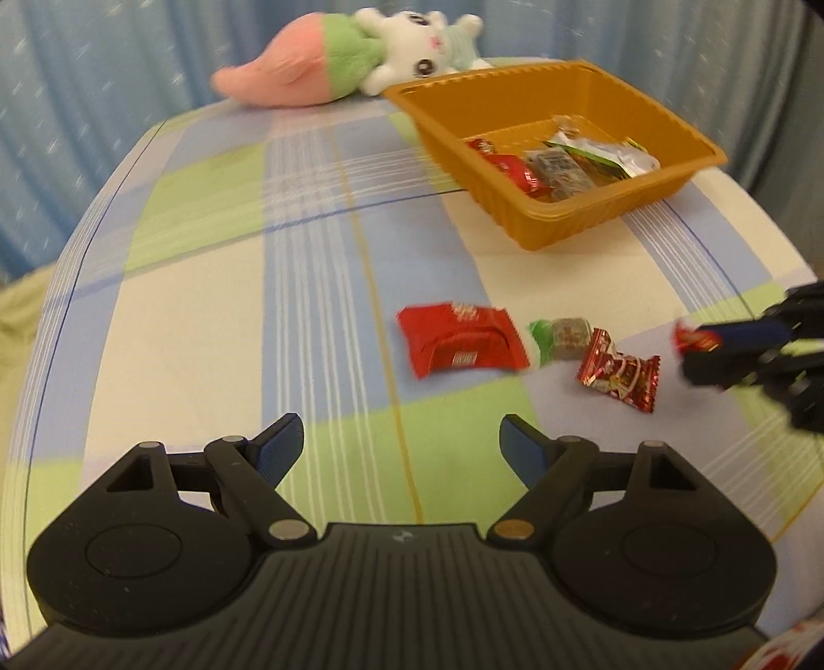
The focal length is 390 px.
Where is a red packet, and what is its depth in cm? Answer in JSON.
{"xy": [461, 340], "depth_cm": 20.0}
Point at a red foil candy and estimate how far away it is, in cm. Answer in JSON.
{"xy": [621, 377], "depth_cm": 18.6}
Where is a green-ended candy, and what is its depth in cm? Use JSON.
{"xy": [562, 338], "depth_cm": 20.5}
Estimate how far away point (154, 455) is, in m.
0.079
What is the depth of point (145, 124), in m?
0.566
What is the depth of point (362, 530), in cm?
6.0
